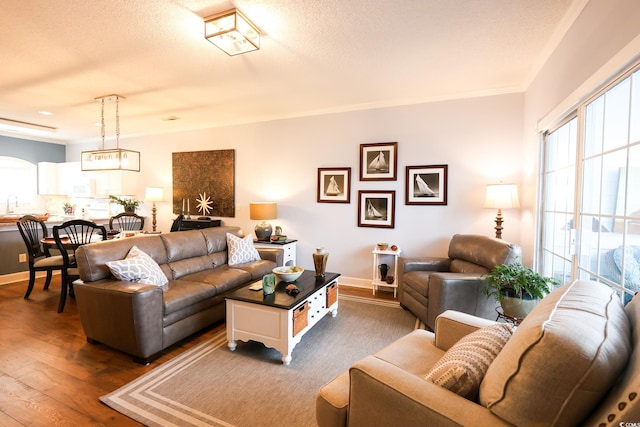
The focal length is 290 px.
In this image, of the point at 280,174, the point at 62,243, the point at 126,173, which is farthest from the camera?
the point at 126,173

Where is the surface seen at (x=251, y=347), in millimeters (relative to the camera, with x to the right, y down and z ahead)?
(-604, 1181, 2564)

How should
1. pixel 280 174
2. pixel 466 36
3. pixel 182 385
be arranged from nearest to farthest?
pixel 182 385 < pixel 466 36 < pixel 280 174

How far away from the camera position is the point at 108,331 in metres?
2.37

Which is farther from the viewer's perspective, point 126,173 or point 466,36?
point 126,173

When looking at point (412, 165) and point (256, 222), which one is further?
point (256, 222)

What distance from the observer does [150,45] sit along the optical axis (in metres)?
2.61

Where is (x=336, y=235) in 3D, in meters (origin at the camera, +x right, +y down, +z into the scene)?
(0.25, 0.34, 4.49)

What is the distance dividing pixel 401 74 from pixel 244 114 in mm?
2662

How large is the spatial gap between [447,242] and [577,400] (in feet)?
11.0

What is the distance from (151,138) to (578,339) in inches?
273

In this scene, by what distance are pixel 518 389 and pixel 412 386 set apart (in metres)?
0.34

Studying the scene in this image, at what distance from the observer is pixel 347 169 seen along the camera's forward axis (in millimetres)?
4371

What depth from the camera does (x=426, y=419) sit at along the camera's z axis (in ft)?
3.18

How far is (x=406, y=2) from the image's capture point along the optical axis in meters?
2.04

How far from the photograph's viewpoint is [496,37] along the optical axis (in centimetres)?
247

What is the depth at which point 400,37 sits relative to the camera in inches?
97.0

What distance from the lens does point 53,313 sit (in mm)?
3232

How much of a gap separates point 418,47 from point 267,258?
298 centimetres

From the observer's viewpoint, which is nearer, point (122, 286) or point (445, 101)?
point (122, 286)

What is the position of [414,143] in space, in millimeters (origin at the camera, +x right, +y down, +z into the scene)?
(1308, -969, 4027)

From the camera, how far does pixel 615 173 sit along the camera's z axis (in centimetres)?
170

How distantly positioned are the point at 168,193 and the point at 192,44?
3913 millimetres
